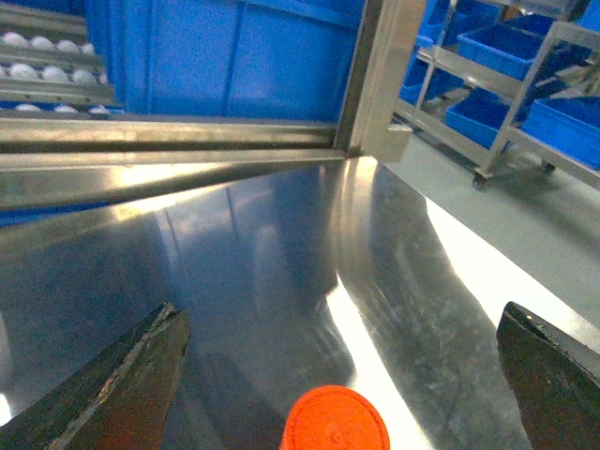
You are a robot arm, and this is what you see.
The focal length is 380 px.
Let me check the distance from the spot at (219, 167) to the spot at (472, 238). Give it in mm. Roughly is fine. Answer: 335
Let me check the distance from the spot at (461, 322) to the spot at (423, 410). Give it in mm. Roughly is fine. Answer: 108
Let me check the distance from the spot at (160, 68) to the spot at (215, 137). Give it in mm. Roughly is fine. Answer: 100
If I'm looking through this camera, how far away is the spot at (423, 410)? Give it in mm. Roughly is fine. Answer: 278
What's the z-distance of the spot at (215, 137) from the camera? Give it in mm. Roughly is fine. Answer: 495
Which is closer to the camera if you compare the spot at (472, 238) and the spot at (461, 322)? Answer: spot at (461, 322)
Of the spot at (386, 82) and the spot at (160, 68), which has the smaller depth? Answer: spot at (160, 68)
